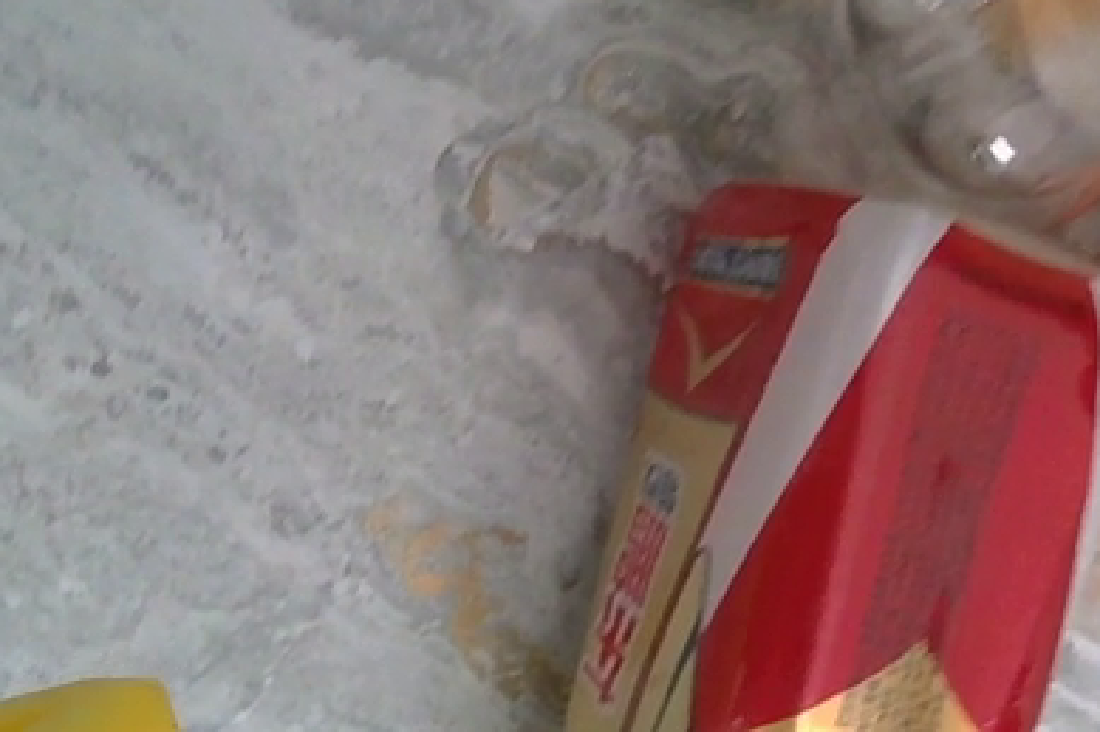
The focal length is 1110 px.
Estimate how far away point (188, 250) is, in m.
0.159
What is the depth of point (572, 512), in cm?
19.3
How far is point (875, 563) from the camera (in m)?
0.146
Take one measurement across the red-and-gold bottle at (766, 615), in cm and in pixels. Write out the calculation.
Actual size ≈ 6.9 cm
Edges: (601, 576), (1047, 683)
Apparent size = sqrt((1047 - 601)^2 + (683 - 576)^2) = 459 px
